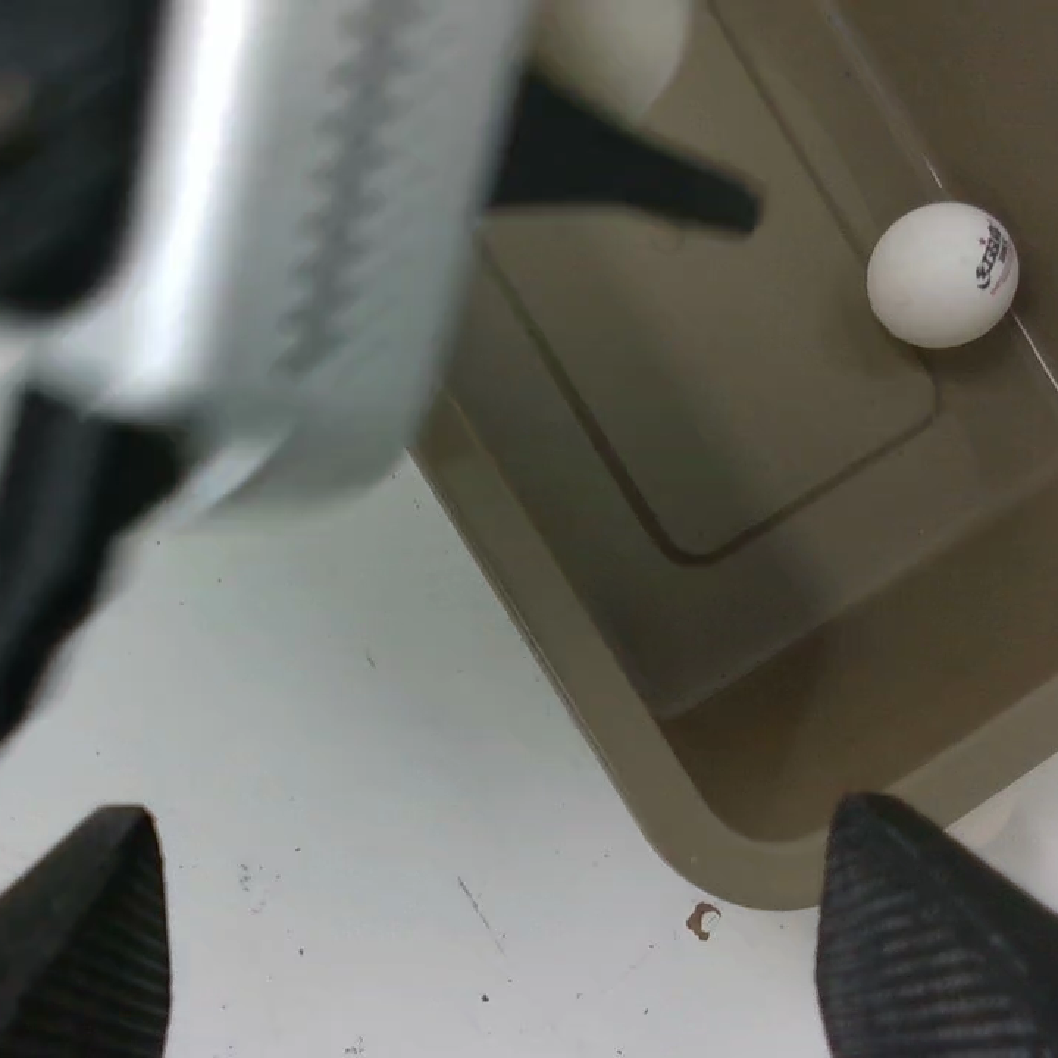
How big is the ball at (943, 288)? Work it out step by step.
Actual size ~ 3.8 cm
Edge pixels: (943, 203), (943, 347)
Apparent size = 347 - 203 = 144 px
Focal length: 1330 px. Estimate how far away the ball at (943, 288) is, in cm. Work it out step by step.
Distance from the camera = focal length * actual size / apparent size = 1330 * 3.8 / 144 = 35.1 cm
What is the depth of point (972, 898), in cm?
9.4
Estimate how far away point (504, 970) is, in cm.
35.8
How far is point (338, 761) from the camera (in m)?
0.356
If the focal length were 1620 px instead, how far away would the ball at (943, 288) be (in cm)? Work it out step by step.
Distance from the camera = focal length * actual size / apparent size = 1620 * 3.8 / 144 = 42.8 cm
